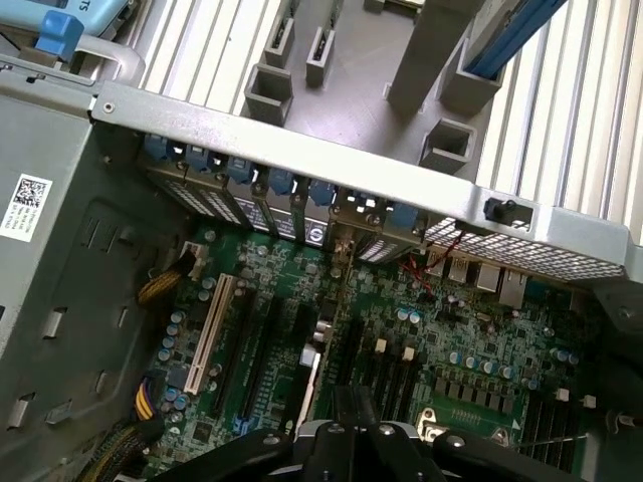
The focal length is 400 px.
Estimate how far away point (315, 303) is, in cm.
29.9
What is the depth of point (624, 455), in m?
0.26
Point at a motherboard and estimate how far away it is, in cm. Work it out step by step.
Pixel: (447, 356)
Opposite edges: (158, 349), (592, 367)
Span in the image = sqrt((592 - 158)^2 + (367 - 349)^2) = 434 px
Physical span ≈ 32.6 cm
Depth = focal length * physical span / span in the image = 400 * 32.6 / 434 = 30.0 cm
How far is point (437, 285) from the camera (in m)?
0.30
